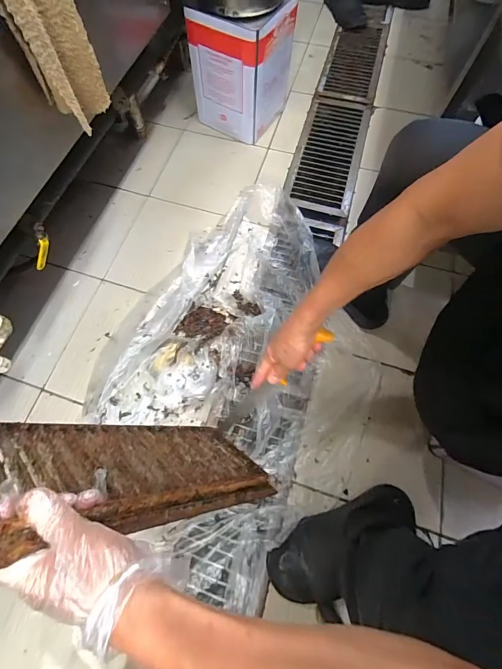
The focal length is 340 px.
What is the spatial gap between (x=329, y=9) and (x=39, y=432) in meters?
1.861

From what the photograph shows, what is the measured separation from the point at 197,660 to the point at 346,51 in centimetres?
171.4

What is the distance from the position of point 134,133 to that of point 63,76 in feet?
2.283

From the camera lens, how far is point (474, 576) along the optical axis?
1.238ft

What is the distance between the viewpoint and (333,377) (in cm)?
82.7

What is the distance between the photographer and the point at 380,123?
3.650 feet

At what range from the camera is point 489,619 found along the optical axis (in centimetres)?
35.6

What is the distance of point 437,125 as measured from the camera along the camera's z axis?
423mm

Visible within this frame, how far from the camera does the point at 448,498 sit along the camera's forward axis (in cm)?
83.5

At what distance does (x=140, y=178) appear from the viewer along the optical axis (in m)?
0.997

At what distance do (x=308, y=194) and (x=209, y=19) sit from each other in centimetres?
52.7

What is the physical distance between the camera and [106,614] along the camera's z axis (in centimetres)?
29.4

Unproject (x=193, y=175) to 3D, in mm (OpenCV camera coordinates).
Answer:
(-182, -517, 997)

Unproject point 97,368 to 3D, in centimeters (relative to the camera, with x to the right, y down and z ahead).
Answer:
(-37.6, 6.9, 83.8)

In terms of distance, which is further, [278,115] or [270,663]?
[278,115]

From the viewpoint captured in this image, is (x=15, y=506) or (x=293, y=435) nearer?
(x=15, y=506)

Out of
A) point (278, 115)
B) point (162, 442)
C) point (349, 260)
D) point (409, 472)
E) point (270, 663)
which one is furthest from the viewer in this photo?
point (278, 115)

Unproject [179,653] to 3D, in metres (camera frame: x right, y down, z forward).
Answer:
(-0.052, 0.221, 0.285)

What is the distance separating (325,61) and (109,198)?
101.7 centimetres

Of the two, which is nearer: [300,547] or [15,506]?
[15,506]

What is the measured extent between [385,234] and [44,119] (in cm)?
55.8

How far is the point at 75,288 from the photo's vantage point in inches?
35.04

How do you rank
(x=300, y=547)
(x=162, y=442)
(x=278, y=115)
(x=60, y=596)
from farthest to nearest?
(x=278, y=115) → (x=300, y=547) → (x=162, y=442) → (x=60, y=596)
